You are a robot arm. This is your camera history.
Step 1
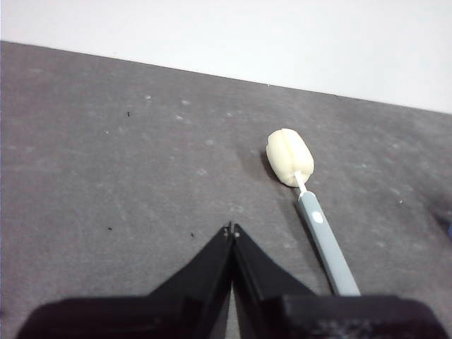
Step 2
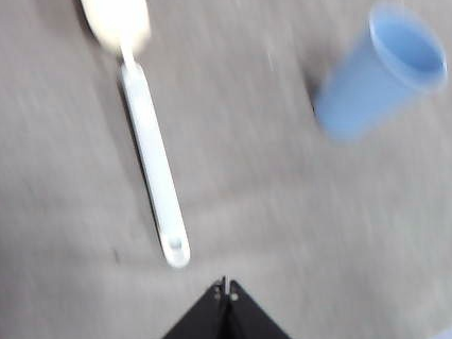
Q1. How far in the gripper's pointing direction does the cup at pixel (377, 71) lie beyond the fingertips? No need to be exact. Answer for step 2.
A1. Roughly 29 centimetres

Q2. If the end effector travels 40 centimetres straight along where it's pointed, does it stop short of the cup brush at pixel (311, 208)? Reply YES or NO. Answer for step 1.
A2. NO

